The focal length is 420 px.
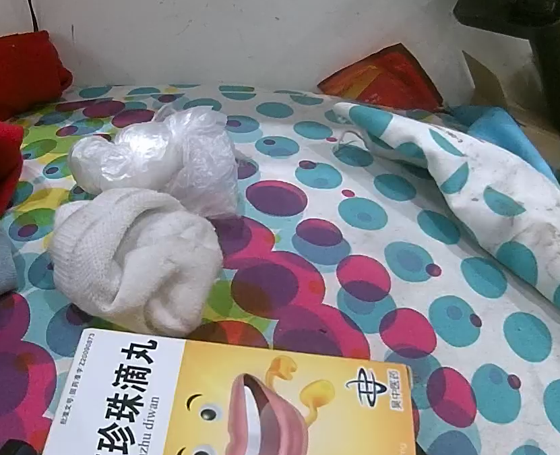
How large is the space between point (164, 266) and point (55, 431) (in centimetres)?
5.9

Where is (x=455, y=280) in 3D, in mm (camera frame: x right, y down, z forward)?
(79, 19, 173)

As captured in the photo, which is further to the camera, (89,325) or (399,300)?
(399,300)

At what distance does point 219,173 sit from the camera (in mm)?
165

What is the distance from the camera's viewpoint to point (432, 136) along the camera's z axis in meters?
0.190

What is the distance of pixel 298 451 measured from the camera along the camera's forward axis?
0.259ft

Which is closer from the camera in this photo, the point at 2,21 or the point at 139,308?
the point at 139,308

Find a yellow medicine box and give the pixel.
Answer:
[246, 449]

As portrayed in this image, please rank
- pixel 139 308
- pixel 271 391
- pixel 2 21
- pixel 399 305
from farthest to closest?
pixel 2 21, pixel 399 305, pixel 139 308, pixel 271 391

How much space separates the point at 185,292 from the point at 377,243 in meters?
0.095

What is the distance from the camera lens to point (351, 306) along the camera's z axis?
152 mm

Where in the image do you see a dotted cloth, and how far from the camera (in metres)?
[514,356], 0.145 metres

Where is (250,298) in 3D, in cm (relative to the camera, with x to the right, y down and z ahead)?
(-1.1, 2.6, 14.9)

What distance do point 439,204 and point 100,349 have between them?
7.31 inches

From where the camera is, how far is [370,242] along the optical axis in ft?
0.597

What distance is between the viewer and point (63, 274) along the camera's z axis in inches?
4.68

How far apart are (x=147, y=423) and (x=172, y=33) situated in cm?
27.5

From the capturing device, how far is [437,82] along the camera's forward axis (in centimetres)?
30.5

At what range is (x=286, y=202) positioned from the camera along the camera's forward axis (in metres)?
0.196

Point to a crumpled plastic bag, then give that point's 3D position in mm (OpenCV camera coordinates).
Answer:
(164, 154), at (-44, -30, 158)
